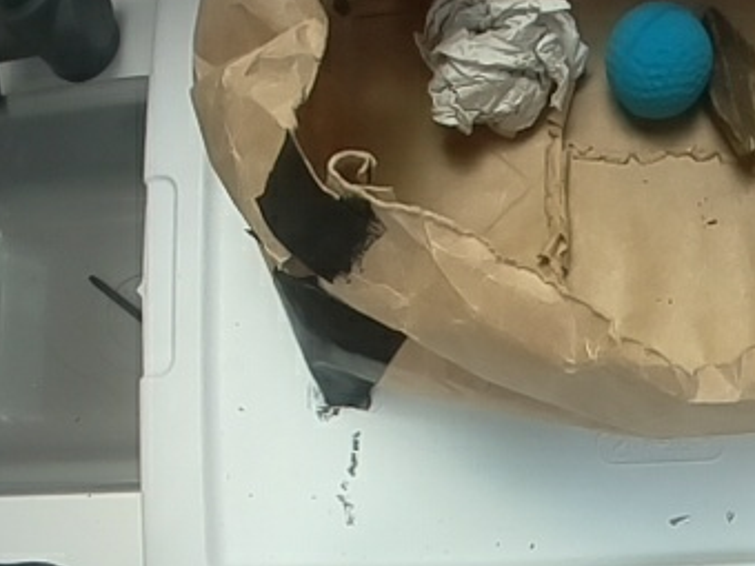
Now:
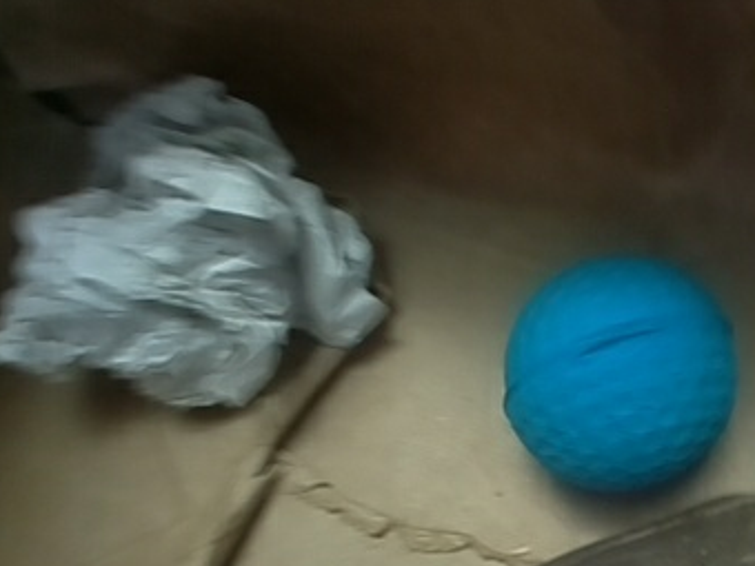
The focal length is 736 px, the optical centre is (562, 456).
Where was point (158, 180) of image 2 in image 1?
[507, 8]
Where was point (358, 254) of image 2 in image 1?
[574, 26]
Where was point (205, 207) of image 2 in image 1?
[539, 12]
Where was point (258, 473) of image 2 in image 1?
[559, 153]
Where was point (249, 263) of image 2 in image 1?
[555, 36]
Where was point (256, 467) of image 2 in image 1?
[557, 150]
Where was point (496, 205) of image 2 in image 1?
out of view
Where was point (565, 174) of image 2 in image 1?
out of view
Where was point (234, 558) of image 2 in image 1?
[562, 197]
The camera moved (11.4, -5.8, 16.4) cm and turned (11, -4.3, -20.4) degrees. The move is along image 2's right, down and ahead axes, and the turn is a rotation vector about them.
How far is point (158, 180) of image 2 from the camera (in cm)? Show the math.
Match in image 1: (507, 8)
Lens distortion: too large to triangulate
Depth ≈ 11.5 cm
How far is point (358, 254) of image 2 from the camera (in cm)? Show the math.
Match in image 1: (574, 26)
Lens distortion: too large to triangulate
Depth ≈ 13.9 cm
